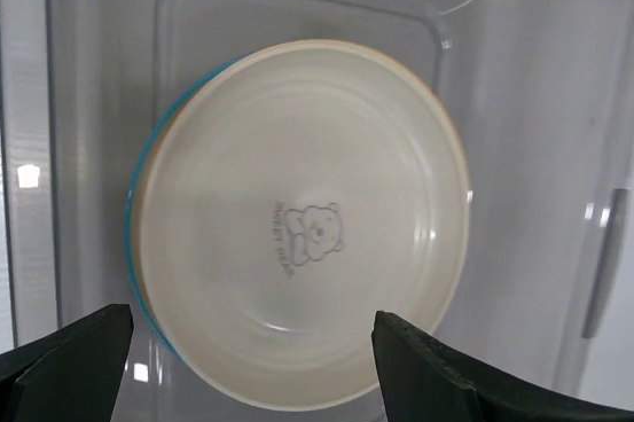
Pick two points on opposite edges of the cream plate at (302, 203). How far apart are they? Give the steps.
True size: about 19.6 cm
Opposite edges: (174, 350), (431, 94)
Size in the image = sqrt((431 - 174)^2 + (350 - 94)^2) = 363 px
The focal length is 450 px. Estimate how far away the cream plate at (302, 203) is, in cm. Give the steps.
Depth = focal length * true size / size in the image = 450 * 19.6 / 363 = 24.3 cm
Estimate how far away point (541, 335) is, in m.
0.391
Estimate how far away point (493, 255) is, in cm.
35.2
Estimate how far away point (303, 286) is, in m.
0.281
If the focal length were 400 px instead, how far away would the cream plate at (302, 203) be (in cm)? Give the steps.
Depth = focal length * true size / size in the image = 400 * 19.6 / 363 = 21.6 cm
